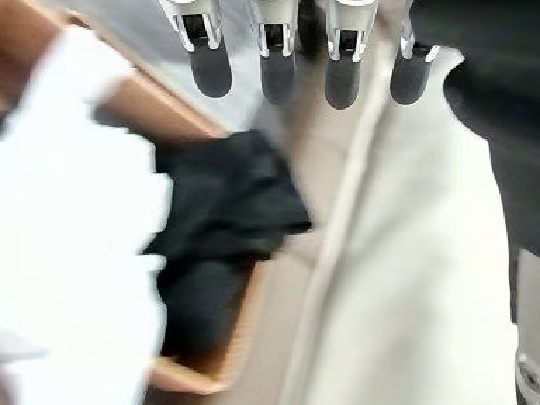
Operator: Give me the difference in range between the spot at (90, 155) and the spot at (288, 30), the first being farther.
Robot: 0.291 m
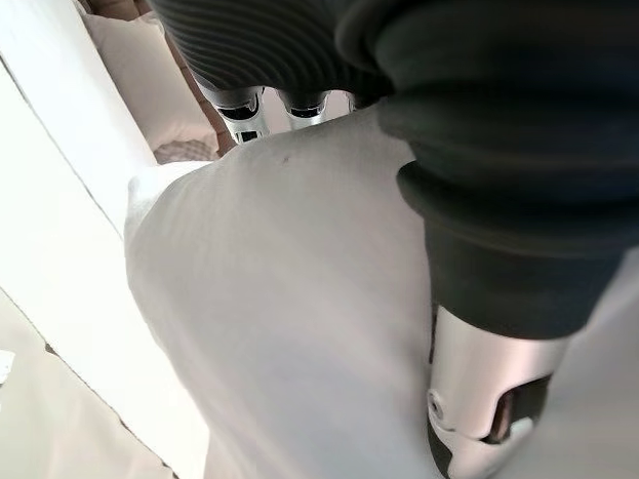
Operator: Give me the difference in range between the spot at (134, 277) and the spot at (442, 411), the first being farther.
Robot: 0.048 m
